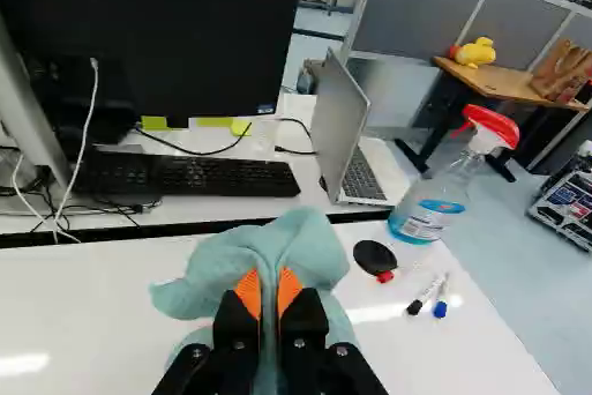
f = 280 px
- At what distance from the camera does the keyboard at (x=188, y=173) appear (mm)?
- 574 mm
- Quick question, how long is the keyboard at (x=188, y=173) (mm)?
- 426 mm
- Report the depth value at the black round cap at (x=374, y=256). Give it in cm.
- 54.0 cm
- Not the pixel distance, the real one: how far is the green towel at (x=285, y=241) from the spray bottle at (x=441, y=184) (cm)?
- 43.2 cm
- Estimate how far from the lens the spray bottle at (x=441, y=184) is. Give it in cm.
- 48.7 cm
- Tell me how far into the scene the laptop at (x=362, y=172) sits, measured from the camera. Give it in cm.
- 69.0 cm
